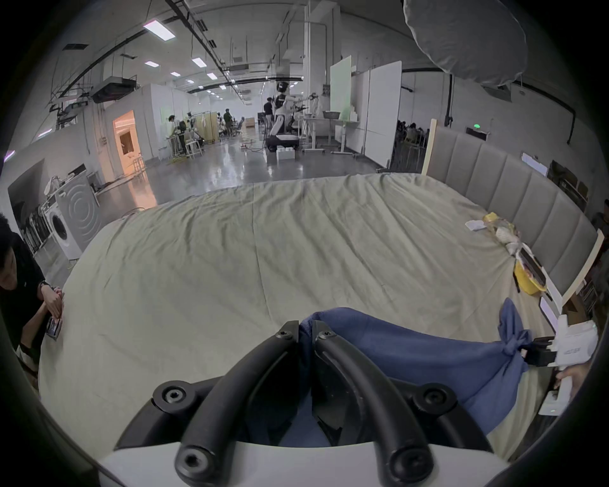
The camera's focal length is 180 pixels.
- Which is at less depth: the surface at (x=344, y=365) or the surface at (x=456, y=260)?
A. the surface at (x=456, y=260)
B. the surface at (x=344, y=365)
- B. the surface at (x=344, y=365)
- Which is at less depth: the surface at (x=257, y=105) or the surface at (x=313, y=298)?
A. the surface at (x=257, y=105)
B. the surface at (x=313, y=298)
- B. the surface at (x=313, y=298)
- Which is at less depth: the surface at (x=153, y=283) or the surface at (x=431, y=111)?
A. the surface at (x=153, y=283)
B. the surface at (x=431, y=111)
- A. the surface at (x=153, y=283)
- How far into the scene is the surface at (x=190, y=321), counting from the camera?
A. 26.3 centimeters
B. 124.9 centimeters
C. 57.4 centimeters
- A. 26.3 centimeters
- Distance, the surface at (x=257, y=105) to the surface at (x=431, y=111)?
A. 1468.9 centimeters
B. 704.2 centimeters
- B. 704.2 centimeters
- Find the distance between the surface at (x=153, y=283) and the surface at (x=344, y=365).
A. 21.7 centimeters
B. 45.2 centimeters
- B. 45.2 centimeters
